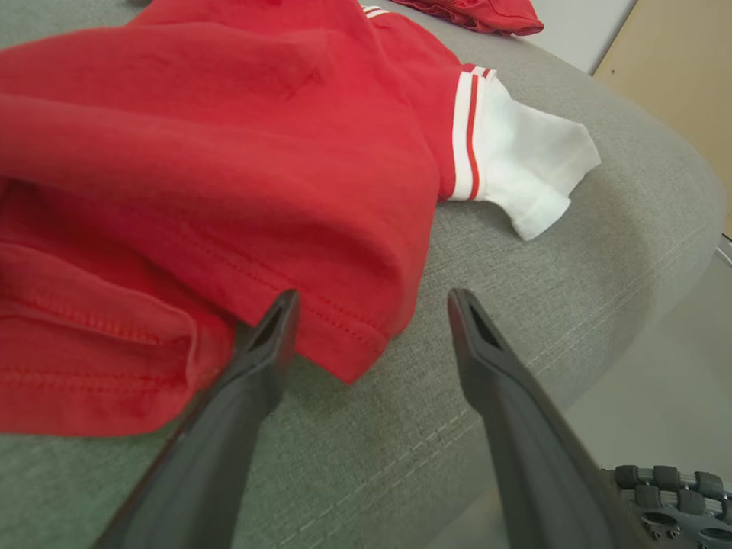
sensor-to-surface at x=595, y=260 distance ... 194 millimeters
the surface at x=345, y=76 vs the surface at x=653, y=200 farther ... The surface at x=653, y=200
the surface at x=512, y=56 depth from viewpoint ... 379 millimeters
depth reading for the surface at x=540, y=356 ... 158 millimeters
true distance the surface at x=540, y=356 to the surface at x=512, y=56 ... 354 millimeters
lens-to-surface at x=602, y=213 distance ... 218 millimeters
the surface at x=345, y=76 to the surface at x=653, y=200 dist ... 220 millimeters
